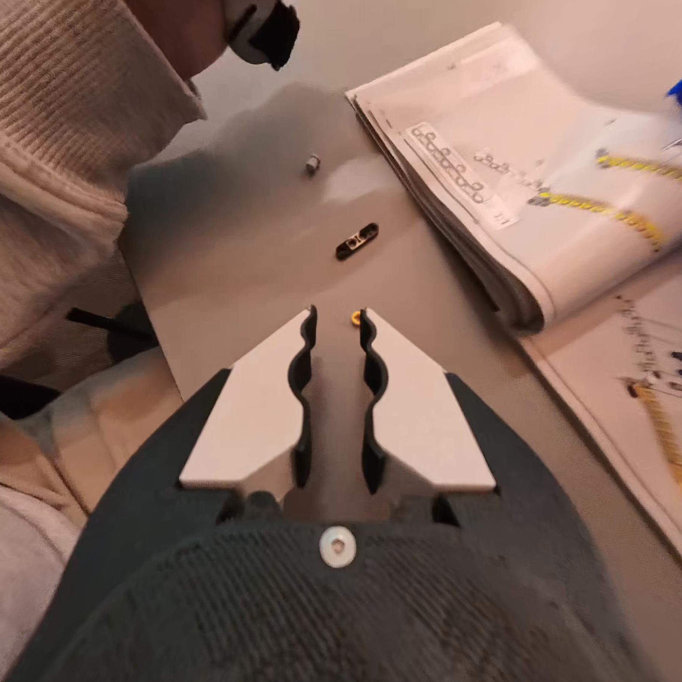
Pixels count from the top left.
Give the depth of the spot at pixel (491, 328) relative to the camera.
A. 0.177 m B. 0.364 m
A
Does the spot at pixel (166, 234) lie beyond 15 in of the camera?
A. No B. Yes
A
